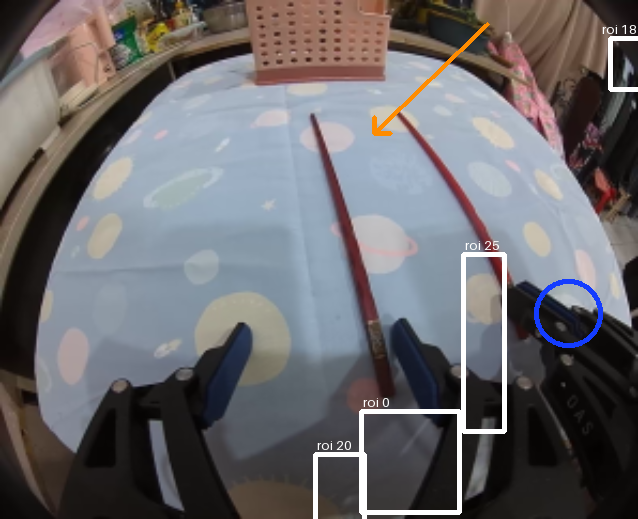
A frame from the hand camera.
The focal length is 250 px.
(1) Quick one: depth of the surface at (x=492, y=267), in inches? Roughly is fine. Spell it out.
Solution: Five inches.
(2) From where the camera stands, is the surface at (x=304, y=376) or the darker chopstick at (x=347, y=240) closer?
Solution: The surface at (x=304, y=376).
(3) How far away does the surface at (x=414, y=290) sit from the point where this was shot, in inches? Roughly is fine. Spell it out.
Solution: Five inches.
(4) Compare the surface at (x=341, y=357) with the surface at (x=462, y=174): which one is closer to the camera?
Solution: The surface at (x=341, y=357).
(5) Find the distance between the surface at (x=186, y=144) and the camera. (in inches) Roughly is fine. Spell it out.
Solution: Eight inches.
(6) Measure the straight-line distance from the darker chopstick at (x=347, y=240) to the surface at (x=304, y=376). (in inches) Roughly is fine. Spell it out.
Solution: Three inches.
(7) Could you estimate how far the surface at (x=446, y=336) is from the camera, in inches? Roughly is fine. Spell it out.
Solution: Five inches.
